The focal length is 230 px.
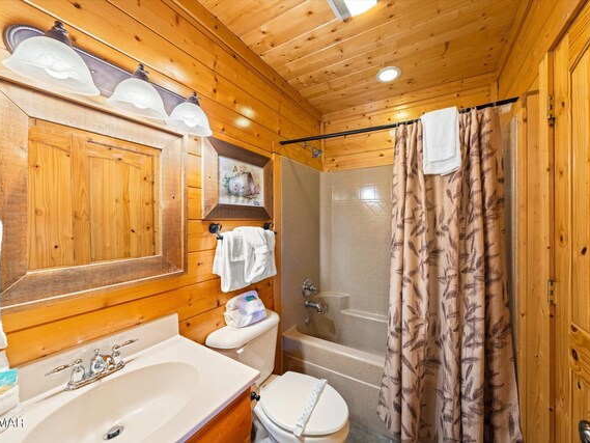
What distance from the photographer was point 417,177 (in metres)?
1.32

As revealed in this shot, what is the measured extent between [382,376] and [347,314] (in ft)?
2.68

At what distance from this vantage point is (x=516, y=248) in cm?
108

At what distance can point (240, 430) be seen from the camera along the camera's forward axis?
826 millimetres

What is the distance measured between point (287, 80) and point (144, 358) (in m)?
2.05

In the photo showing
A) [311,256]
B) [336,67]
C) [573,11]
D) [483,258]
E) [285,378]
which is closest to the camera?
[573,11]

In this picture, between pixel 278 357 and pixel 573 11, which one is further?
pixel 278 357

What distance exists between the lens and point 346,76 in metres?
1.82

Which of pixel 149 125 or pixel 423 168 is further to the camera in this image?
pixel 423 168

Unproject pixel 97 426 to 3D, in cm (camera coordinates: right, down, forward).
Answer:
(-66, 69, 82)

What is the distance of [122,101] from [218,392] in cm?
113

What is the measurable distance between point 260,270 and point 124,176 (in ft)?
2.62

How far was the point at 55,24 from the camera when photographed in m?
0.76

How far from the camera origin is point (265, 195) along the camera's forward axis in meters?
1.68

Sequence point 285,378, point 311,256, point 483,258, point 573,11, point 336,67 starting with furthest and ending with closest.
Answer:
1. point 311,256
2. point 336,67
3. point 285,378
4. point 483,258
5. point 573,11

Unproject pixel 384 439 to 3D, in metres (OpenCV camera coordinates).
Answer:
(0.57, 1.37, 1.39)

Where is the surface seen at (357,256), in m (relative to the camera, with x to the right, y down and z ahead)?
(0.65, 0.36, 2.26)

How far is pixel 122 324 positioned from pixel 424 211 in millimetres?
1555

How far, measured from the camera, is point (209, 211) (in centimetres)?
130

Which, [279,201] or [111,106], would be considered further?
[279,201]

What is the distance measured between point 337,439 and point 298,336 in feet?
2.42

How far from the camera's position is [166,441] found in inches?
24.0

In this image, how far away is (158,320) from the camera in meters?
1.08
